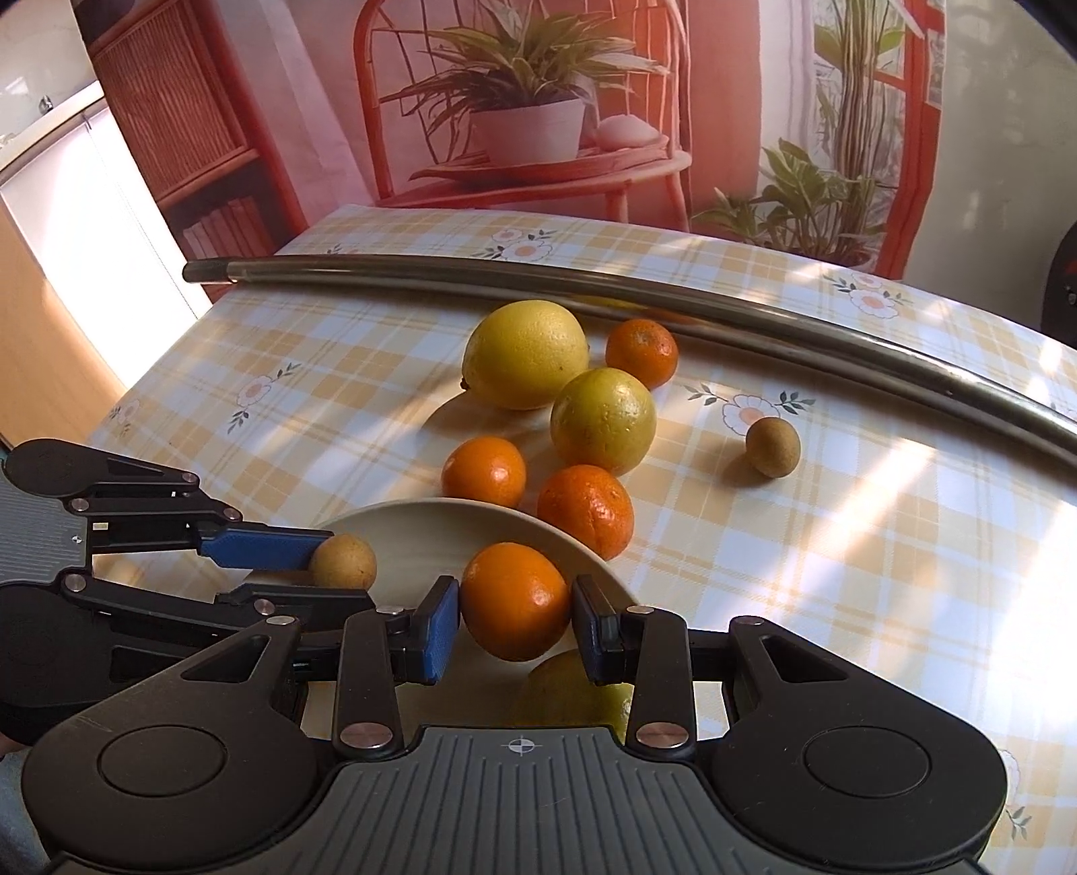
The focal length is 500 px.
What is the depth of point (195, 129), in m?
0.425
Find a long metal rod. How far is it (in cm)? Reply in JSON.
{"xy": [828, 347], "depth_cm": 22.1}
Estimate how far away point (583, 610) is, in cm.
11.8
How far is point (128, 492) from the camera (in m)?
0.151
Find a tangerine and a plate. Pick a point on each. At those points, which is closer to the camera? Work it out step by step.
Tangerine: pixel (513, 596), depth ≈ 13.1 cm
Plate: pixel (424, 539), depth ≈ 20.2 cm
Compare the depths: 13.1 < 20.2
Closer to the camera: tangerine
